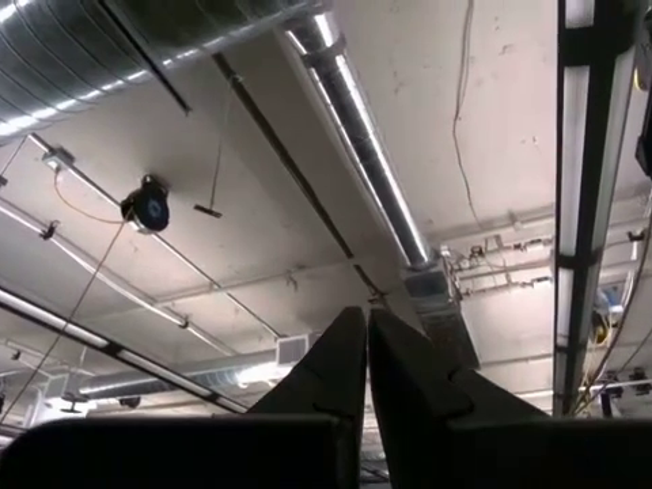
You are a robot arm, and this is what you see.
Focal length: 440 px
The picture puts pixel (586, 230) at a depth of 1.90 m.
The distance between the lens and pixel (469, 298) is 2.91 m.
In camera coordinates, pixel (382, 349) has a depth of 0.09 m.
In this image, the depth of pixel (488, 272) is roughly 2.71 m.
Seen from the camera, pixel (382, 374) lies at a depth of 0.09 m.
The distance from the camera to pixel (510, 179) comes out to 2.22 m.
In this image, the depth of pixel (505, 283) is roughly 2.78 m.
